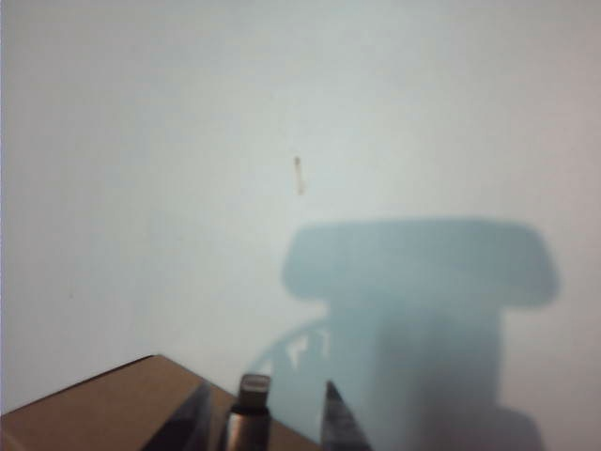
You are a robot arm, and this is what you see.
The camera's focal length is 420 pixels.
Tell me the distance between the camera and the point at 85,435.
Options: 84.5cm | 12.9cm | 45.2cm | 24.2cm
12.9cm
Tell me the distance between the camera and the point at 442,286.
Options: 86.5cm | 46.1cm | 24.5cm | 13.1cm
13.1cm
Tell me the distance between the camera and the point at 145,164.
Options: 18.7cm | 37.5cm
18.7cm
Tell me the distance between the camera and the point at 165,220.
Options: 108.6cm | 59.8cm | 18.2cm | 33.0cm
18.2cm
